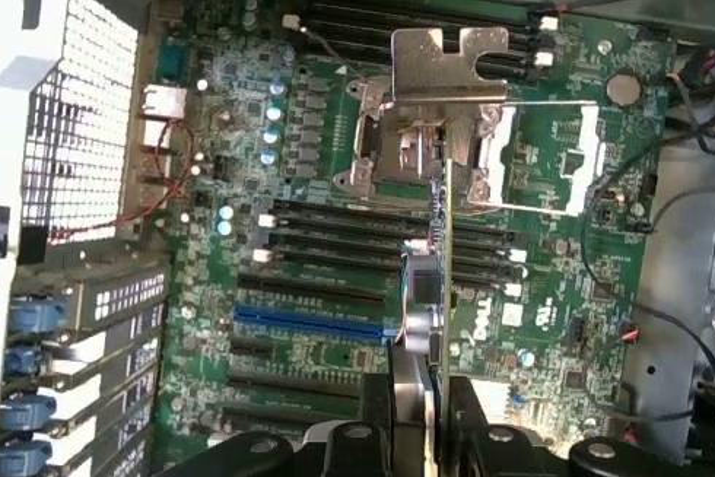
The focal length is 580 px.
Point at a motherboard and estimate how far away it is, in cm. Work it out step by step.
Pixel: (294, 218)
Opposite edges: (163, 214), (641, 257)
Size in the image = sqrt((641 - 163)^2 + (257 - 214)^2) = 480 px
Actual size: about 29.1 cm
Distance = focal length * actual size / size in the image = 580 * 29.1 / 480 = 35.2 cm
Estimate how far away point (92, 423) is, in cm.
27.1
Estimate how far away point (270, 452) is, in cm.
10.1
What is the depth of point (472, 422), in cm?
12.1
